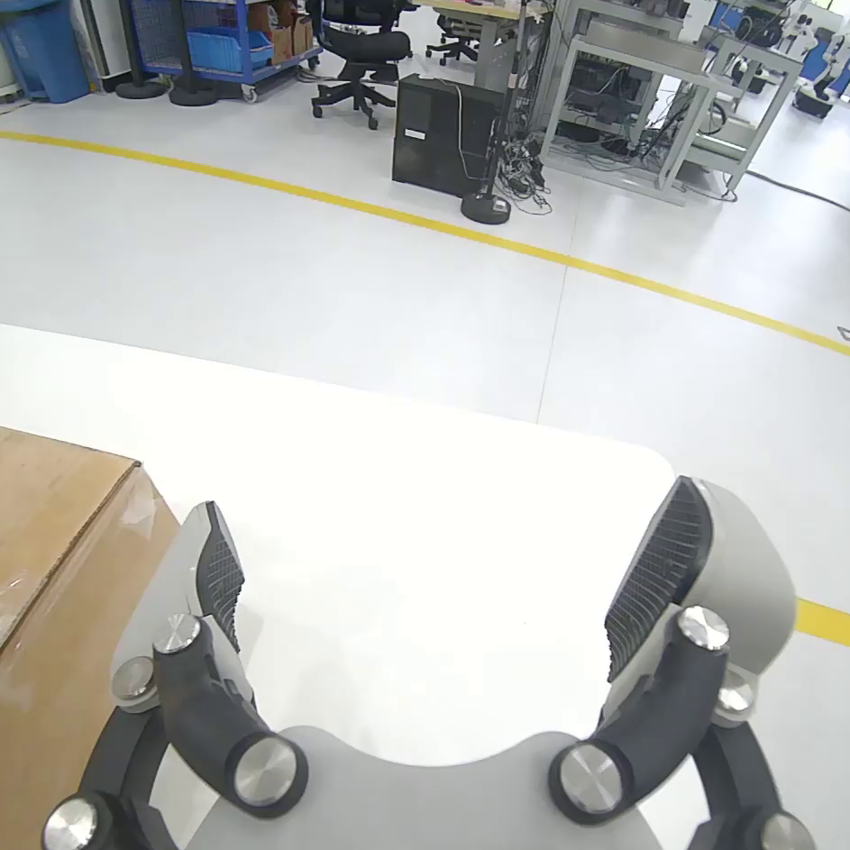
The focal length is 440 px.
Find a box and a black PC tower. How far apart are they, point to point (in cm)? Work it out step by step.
Box: at (13, 553), depth ≈ 17.0 cm
Black PC tower: at (442, 117), depth ≈ 203.7 cm
Difference across the image ≈ 170.1 cm
Depth difference = 203.7 - 17.0 = 186.7 cm
Total distance = √(difference across the image² + depth difference²) = √(170.1² + 186.7²) = 252.6 cm
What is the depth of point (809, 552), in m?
1.19
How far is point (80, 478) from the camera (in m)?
0.19
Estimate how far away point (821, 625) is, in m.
1.07
